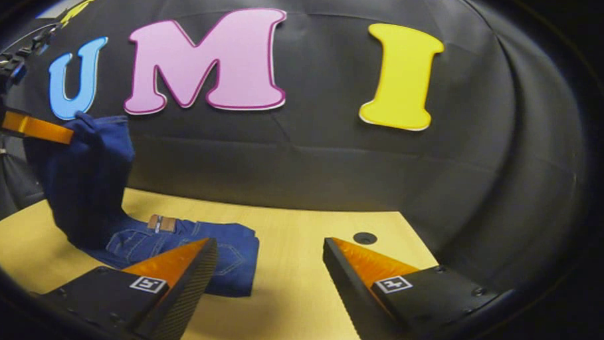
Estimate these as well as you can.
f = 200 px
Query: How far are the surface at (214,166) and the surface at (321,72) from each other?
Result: Approximately 0.328m.
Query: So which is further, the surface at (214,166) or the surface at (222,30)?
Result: The surface at (214,166).
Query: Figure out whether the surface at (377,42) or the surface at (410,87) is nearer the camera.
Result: The surface at (377,42).
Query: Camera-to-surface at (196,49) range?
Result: Approximately 0.270m.
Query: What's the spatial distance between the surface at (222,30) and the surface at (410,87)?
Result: Approximately 0.391m.
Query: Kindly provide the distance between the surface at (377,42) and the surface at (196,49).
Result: Approximately 0.351m.
